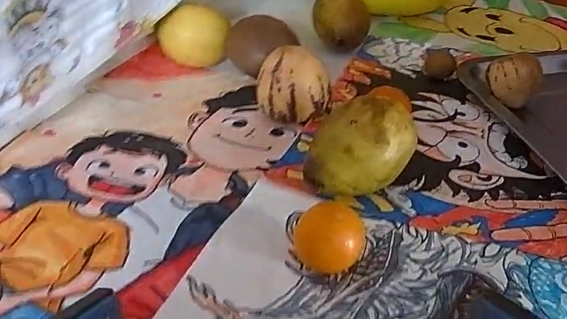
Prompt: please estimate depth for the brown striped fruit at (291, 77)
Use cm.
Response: ~34.1 cm

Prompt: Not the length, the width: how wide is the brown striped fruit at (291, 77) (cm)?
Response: ~4.8 cm

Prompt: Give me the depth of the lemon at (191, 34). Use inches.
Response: ~16.1 in

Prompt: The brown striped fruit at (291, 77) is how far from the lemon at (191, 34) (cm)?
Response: ~11.4 cm

